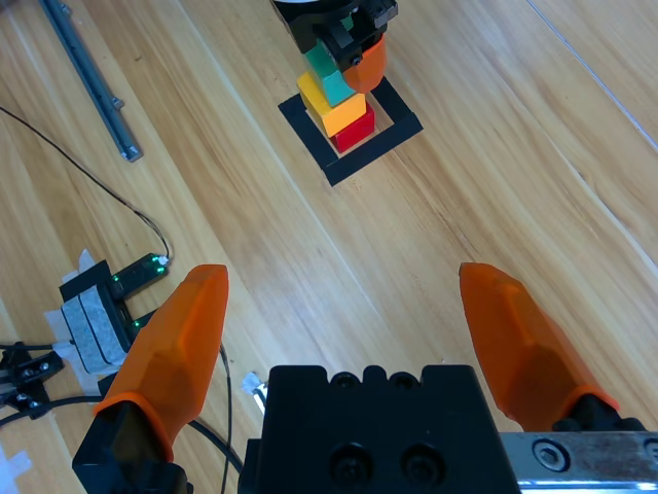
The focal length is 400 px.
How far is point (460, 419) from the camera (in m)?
0.072
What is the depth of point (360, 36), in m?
0.220
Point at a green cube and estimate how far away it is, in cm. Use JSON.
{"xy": [329, 78], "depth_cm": 26.9}
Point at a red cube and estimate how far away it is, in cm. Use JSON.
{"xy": [357, 132], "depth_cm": 36.5}
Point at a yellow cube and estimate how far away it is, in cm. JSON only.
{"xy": [330, 111], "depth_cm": 31.5}
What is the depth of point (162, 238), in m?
0.394
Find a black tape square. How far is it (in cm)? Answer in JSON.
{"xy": [309, 142], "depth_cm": 39.0}
